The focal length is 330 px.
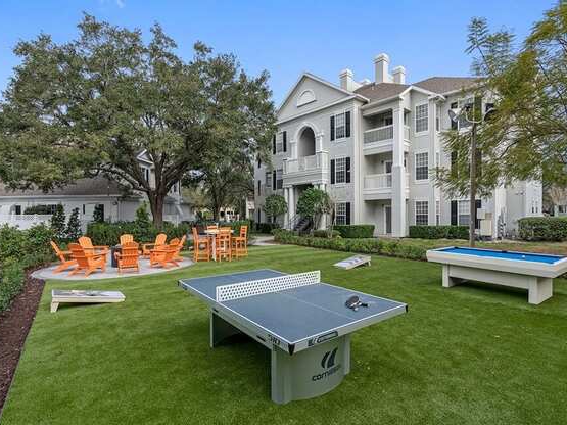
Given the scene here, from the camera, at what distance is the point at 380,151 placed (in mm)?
21800

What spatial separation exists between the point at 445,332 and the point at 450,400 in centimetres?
206

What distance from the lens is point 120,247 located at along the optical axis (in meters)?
11.2

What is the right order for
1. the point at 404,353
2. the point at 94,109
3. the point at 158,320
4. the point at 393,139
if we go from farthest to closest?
1. the point at 393,139
2. the point at 94,109
3. the point at 158,320
4. the point at 404,353

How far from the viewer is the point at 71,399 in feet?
11.9

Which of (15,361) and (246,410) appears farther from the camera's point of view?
(15,361)

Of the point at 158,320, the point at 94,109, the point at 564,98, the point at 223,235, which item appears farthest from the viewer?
the point at 94,109

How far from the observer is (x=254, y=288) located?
442 cm

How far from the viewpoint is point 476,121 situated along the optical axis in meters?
9.93

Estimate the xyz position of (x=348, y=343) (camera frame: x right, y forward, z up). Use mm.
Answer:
(763, 3826, -1521)

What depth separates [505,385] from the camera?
3568mm

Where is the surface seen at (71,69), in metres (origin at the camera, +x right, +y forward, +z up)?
(-10.73, 17.61, 7.23)

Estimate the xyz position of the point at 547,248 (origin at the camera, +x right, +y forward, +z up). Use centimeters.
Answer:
(1206, 1455, -166)

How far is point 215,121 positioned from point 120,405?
16474 mm

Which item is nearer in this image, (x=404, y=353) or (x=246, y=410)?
(x=246, y=410)

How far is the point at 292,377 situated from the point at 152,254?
9788 millimetres

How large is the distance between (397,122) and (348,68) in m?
8.04

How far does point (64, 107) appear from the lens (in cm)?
1846

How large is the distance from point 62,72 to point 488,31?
1895cm

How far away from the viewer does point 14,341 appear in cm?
544

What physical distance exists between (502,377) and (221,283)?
384 cm

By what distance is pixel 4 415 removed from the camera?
11.1 feet

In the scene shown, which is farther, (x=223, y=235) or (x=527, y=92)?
(x=223, y=235)
